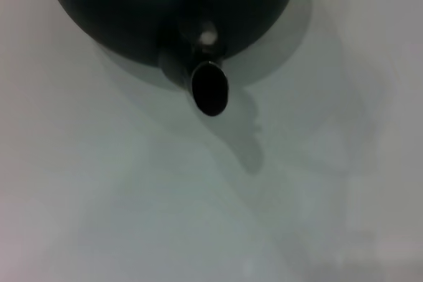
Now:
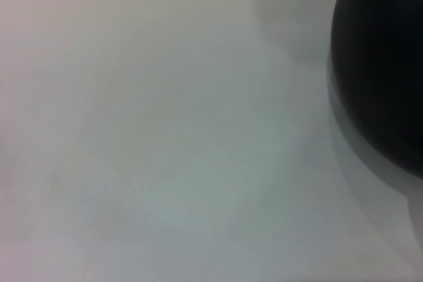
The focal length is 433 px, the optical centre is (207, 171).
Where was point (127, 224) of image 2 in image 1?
out of view
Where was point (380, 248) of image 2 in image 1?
[164, 137]
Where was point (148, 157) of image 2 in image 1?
out of view
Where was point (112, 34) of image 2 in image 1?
out of view
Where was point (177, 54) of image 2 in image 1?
out of view
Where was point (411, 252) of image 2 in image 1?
[192, 130]
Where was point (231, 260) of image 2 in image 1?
[34, 192]
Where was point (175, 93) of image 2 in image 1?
out of view
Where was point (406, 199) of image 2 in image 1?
[175, 90]
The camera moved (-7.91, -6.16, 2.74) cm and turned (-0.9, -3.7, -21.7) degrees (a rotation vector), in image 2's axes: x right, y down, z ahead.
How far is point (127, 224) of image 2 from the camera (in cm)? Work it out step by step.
Match in image 1: out of view, so can't triangulate
Estimated depth ≈ 18.9 cm
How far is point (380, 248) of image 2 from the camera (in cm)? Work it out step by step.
Match in image 1: (164, 137)
Lens distortion: small
Without the rotation = (164, 137) rotated by (0.9, 3.7, 21.7) degrees = (208, 122)
Disparity in x = 208 − 380 = -172 px
Pixels from centre = 208 − 207 = 1 px
Depth = (focal length × move right − pixels from centre × move ahead) ÷ disparity = (433 × (-7.91) − 1 × 2.74) ÷ (-172) = (-3425.03 − 2.74) ÷ (-172) = -3427.77 ÷ (-172) = 19.9 cm
